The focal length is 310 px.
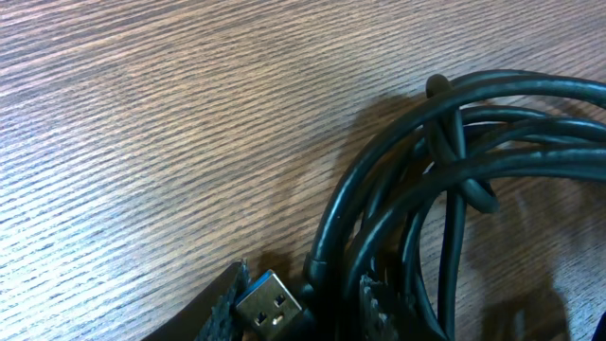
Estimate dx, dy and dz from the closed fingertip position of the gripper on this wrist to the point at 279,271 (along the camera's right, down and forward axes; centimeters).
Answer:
(-0.7, -0.1, 0.7)

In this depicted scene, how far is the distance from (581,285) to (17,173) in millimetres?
210

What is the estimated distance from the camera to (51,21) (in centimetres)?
9.5

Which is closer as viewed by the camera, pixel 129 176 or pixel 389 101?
pixel 129 176

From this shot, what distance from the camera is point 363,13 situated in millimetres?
119

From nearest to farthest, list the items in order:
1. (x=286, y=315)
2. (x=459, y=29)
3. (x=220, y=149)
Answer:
(x=286, y=315) → (x=220, y=149) → (x=459, y=29)

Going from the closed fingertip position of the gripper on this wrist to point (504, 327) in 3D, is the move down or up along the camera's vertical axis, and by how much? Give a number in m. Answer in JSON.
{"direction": "down", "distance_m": 0.027}

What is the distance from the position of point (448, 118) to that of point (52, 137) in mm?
118

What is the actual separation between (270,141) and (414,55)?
0.068 meters

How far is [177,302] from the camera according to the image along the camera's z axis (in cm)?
9.4

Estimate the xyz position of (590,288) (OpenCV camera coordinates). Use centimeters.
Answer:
(12.2, 5.0, 12.9)

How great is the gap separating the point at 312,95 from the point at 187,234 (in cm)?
6.4

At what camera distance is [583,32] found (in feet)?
0.471

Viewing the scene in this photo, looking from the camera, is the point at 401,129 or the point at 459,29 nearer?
the point at 401,129

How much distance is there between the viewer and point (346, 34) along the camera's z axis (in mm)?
117

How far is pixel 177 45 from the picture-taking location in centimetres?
10.3

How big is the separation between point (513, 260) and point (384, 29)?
0.346 ft

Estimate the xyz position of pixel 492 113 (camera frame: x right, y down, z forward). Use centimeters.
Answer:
(6.4, -2.0, 10.3)

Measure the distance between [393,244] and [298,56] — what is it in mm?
75

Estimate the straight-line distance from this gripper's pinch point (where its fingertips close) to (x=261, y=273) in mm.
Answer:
14

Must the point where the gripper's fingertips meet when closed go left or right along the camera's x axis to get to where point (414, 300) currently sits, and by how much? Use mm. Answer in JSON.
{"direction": "right", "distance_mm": 37}

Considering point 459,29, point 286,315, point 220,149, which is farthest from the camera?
point 459,29

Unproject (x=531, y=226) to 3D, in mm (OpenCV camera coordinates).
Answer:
(94, 23, 126)

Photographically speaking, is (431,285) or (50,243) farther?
(431,285)

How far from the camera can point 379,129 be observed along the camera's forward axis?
4.53 inches

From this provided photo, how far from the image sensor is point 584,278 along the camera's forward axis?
0.423ft

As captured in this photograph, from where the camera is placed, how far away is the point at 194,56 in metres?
0.104
